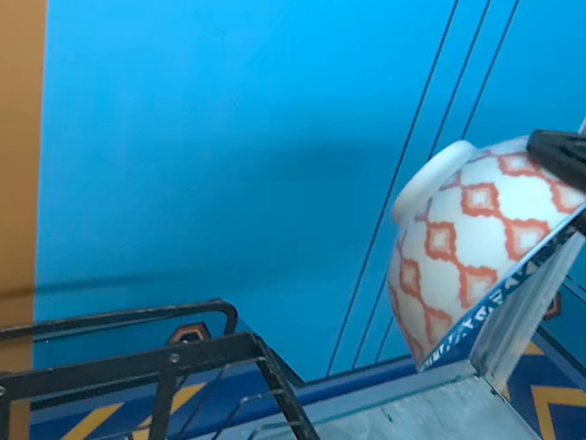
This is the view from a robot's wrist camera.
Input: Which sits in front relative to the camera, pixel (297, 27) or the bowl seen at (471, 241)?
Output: The bowl seen at (471, 241).
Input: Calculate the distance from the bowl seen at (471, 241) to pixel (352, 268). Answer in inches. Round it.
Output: ~16 inches.
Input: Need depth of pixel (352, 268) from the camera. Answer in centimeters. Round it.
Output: ~62 centimeters.
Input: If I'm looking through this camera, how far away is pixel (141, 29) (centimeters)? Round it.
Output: ~38 centimeters.
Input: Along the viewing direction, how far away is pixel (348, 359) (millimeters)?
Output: ~709 millimeters.
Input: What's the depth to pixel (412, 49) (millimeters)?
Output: ~502 millimeters.
